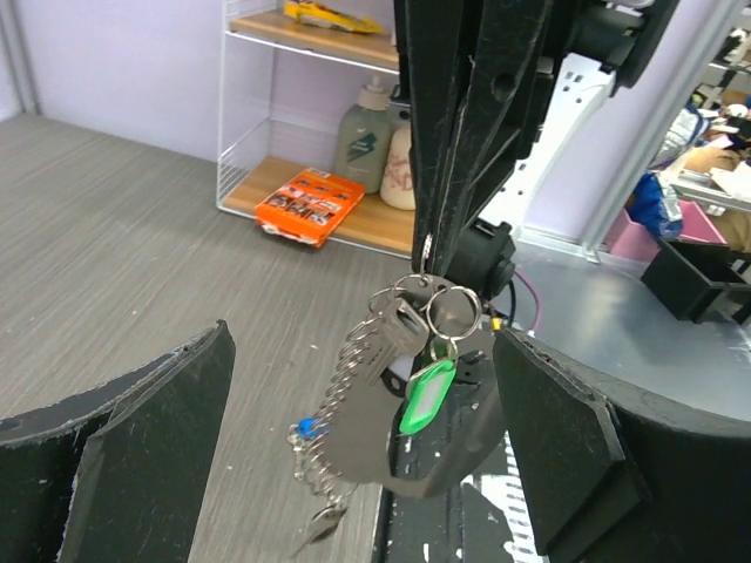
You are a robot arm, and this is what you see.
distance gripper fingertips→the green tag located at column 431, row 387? Measured at the fingertips, my distance to the green tag located at column 431, row 387 is 7.9 centimeters.
